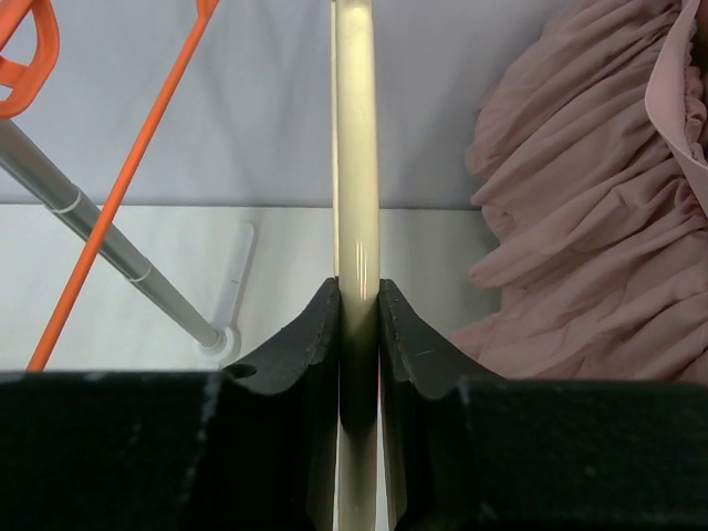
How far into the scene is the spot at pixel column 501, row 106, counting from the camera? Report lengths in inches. Somewhere near 14.1in.
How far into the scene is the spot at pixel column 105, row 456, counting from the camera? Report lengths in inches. Somewhere near 1.4in.
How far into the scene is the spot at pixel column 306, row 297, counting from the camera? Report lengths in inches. Somewhere near 25.0in.
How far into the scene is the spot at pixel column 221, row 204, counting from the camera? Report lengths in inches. Somewhere near 27.5in.
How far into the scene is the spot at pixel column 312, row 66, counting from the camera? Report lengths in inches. Somewhere near 18.2in.
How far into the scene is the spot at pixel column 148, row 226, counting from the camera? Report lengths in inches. Somewhere near 28.2in.
